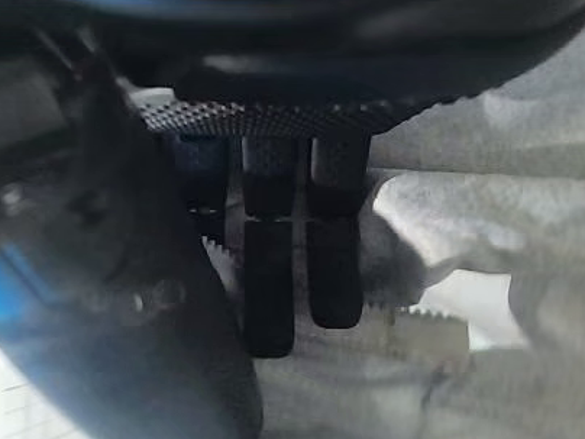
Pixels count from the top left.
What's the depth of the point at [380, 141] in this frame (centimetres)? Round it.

12

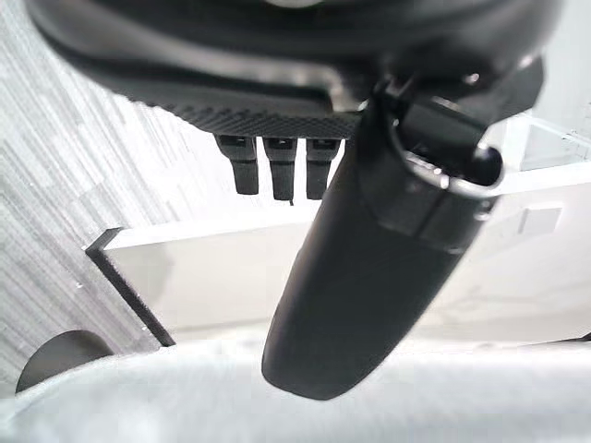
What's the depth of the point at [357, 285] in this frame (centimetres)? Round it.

7

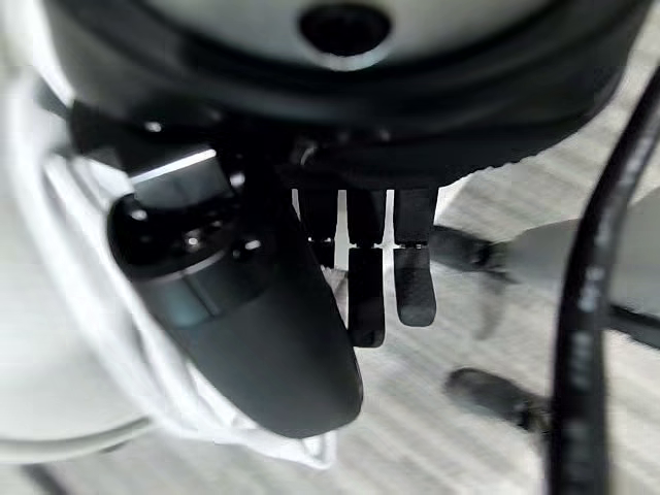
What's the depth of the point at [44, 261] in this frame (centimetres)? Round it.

14

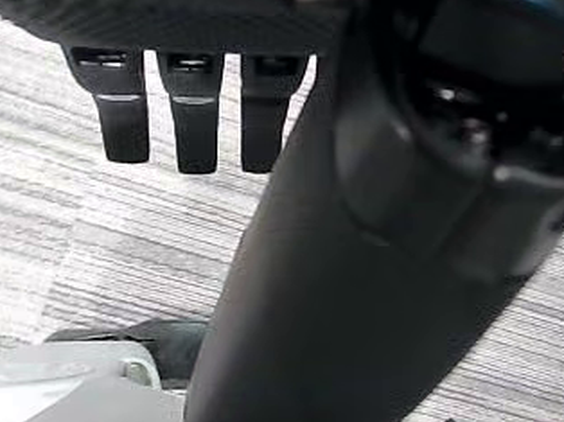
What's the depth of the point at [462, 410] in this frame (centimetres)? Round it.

63

